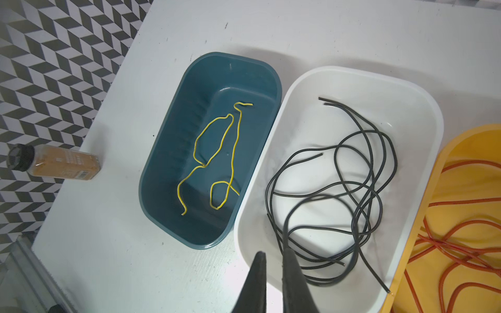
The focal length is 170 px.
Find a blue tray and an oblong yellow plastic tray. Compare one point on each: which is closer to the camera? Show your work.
Blue tray: pixel (223, 79), depth ≈ 30.5 cm
Oblong yellow plastic tray: pixel (460, 180), depth ≈ 20.0 cm
Comparison: 20.0 < 30.5
Answer: oblong yellow plastic tray
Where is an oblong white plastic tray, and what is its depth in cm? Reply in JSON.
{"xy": [392, 102], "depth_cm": 21.1}
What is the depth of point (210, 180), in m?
0.308
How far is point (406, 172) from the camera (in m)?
0.199
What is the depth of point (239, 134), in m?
0.308
